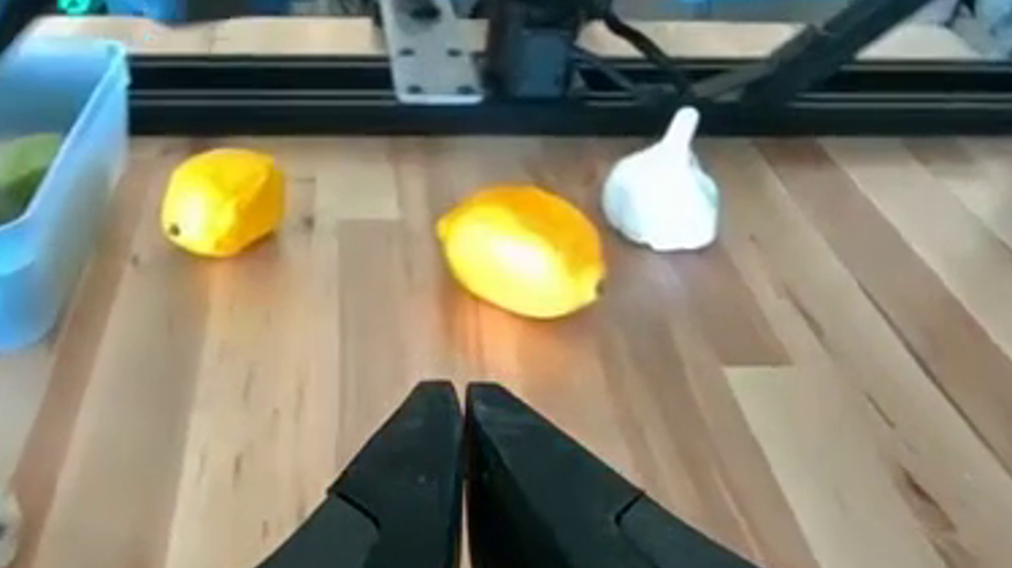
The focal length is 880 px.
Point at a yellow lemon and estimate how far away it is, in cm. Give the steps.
Pixel: (523, 244)
Opposite edges: (447, 214), (598, 283)
Span in pixels = √((598 − 447)² + (283 − 214)²) = 166 px
Physical span ≈ 7.3 cm
Depth = focal length × physical span ÷ span in pixels = 880 × 7.3 ÷ 166 = 38.7 cm
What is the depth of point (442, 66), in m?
0.552
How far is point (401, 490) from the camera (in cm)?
7.4
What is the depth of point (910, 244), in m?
0.450
